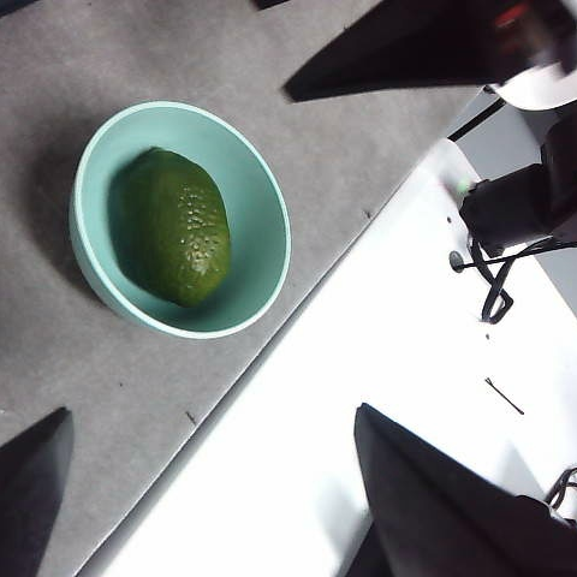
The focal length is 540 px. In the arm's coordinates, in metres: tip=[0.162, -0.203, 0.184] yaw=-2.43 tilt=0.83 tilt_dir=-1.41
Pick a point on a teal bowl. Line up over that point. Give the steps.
Teal bowl: pixel (180, 129)
Going straight down, the gripper lands at: (47, 448)
Error right in the picture ≈ 0.044 m
Error up in the picture ≈ 0.163 m
Picture right, in the arm's axes = (cos(yaw), sin(yaw)) = (cos(-2.43), sin(-2.43)) = (-0.757, -0.653)
Picture up, in the arm's axes = (-sin(yaw), cos(yaw)) = (0.653, -0.757)
Move = error right · picture right + error up · picture up = 0.044 · (-0.757, -0.653) + 0.163 · (0.653, -0.757) = (0.073, -0.152) m
Goal = tip + move = (0.162, -0.203) + (0.073, -0.152) = (0.235, -0.355) m
Length of the move = √(0.073² + (-0.152)²) = 0.169 m
Lined up before moving (within 0.02 m)? 0.169 ≥ 0.02, so no
